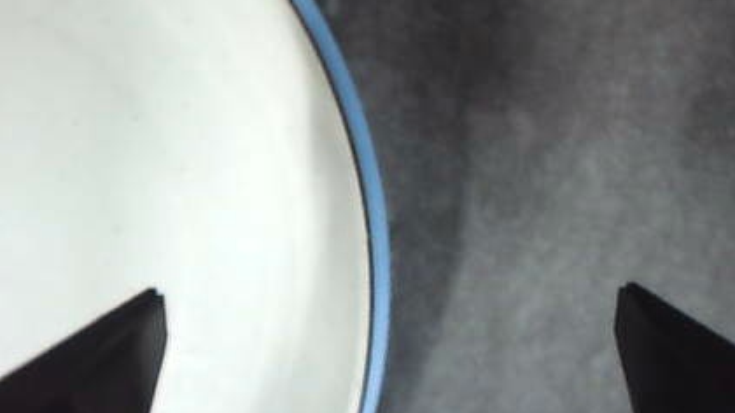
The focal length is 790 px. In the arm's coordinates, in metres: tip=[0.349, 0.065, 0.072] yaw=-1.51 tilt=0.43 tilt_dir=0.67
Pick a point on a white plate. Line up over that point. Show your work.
White plate: pixel (46, 109)
Going straight down, the gripper lands at: (447, 260)
Gap right in the image ≈ -0.086 m
Gap up in the image ≈ 0.031 m
Image right, in the arm's axes = (cos(yaw), sin(yaw)) = (cos(-1.51), sin(-1.51)) = (0.061, -0.998)
Image up, in the arm's axes = (-sin(yaw), cos(yaw)) = (0.998, 0.061)
Move = gap right · image right + gap up · image up = -0.086 · (0.061, -0.998) + 0.031 · (0.998, 0.061) = (0.026, 0.088) m
Goal = tip + move = (0.349, 0.065) + (0.026, 0.088) = (0.375, 0.153) m
Length of the move = √(0.026² + 0.088²) = 0.092 m
Lined up to begin with (within 0.02 m)? 0.092 ≥ 0.02, so no
